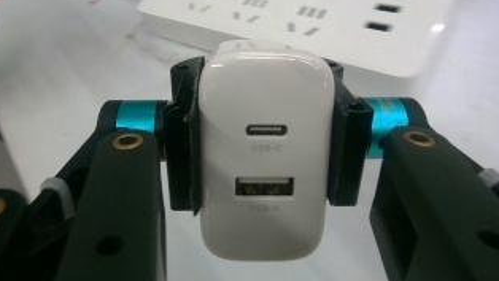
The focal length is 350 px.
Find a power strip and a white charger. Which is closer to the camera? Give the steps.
Power strip: at (353, 7), depth ≈ 19.9 cm
White charger: at (266, 81), depth ≈ 8.9 cm
Comparison: 8.9 < 19.9
Closer to the camera: white charger
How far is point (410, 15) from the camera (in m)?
0.182
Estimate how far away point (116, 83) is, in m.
0.287
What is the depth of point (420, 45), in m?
0.171
